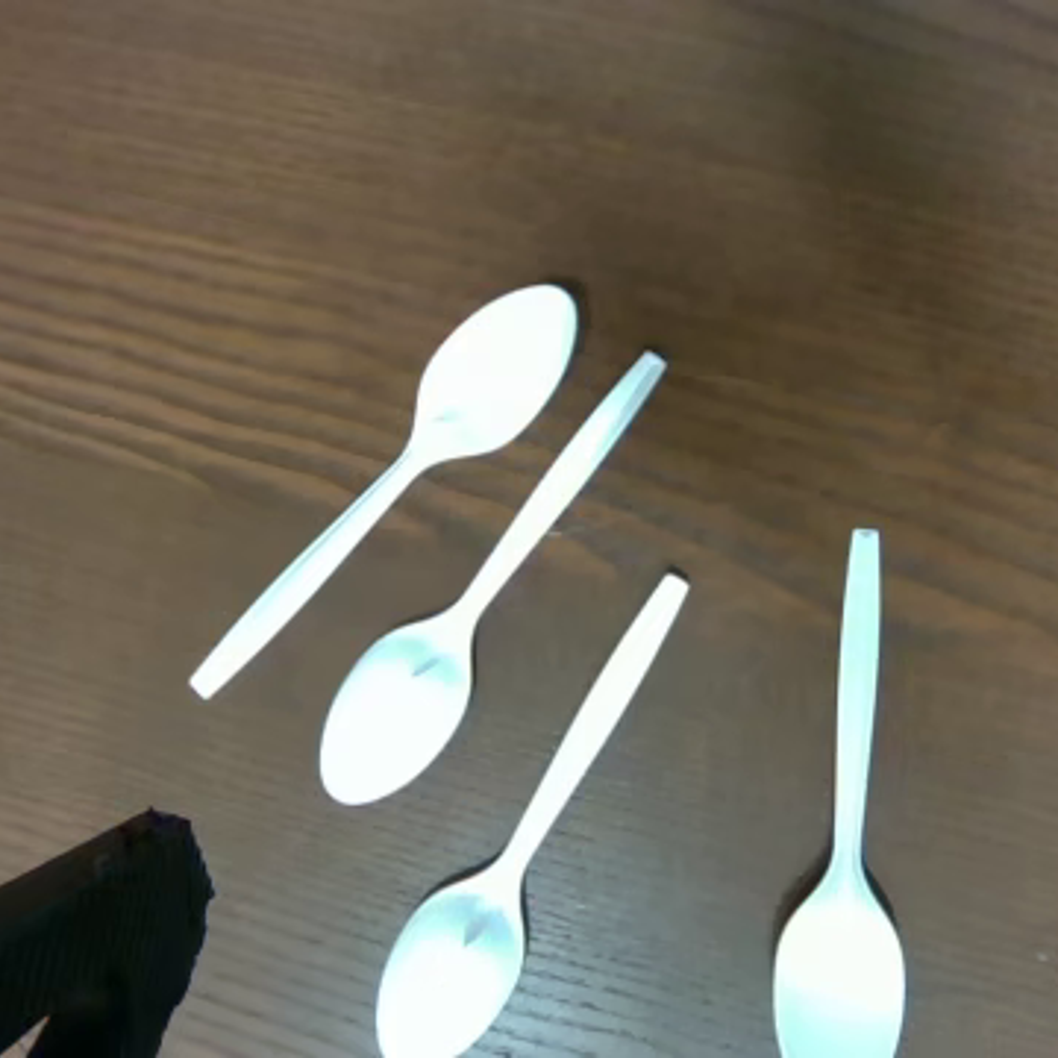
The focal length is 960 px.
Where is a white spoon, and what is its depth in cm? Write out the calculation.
Location: (401, 703)
Opposite edges: (338, 797), (600, 403)
Size in pixels = √((600 - 338)² + (797 - 403)²) = 473 px
Real size ≈ 14.7 cm
Depth = focal length · real size / size in pixels = 960 · 14.7 / 473 = 29.8 cm
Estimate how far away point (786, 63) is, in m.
0.32
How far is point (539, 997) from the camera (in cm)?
28.5
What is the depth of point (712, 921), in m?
0.29
